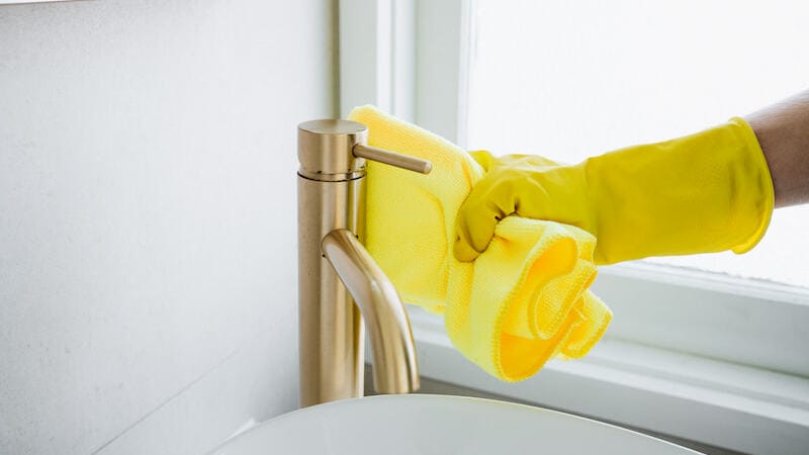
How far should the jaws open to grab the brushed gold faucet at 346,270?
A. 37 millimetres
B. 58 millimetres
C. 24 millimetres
B. 58 millimetres
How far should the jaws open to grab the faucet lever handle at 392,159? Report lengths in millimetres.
10 millimetres
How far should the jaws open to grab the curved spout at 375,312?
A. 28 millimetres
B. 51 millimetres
A. 28 millimetres
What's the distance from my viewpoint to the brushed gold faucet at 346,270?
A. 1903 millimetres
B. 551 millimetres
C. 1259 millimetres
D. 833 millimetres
D. 833 millimetres
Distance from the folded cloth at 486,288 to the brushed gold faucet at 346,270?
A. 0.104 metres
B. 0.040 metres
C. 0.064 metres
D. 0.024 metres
A. 0.104 metres
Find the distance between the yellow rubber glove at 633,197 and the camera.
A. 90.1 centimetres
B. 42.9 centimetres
A. 90.1 centimetres
